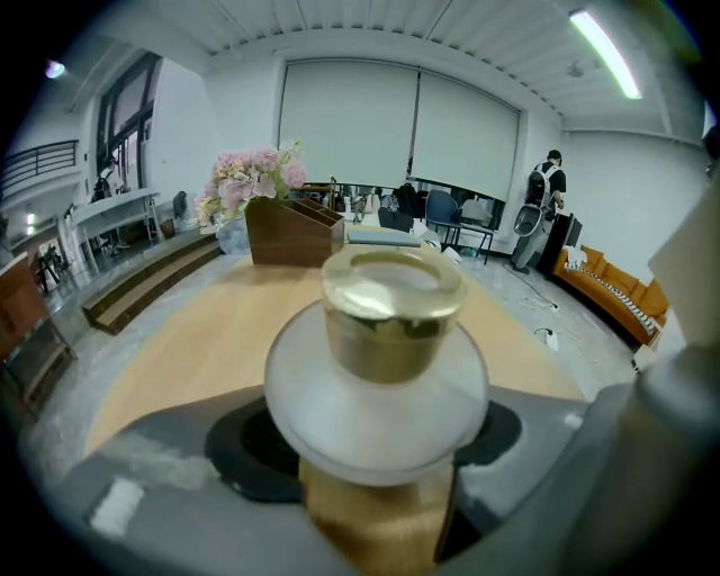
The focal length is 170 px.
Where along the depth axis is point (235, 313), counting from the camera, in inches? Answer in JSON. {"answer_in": 6.8}
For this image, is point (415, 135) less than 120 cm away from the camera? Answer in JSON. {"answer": false}
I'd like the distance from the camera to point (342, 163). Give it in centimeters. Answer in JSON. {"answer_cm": 176.4}
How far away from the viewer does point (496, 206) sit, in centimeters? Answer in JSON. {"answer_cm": 203.2}
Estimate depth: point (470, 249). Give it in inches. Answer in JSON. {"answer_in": 85.2}
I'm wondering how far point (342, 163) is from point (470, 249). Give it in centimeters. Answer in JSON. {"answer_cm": 205.9}
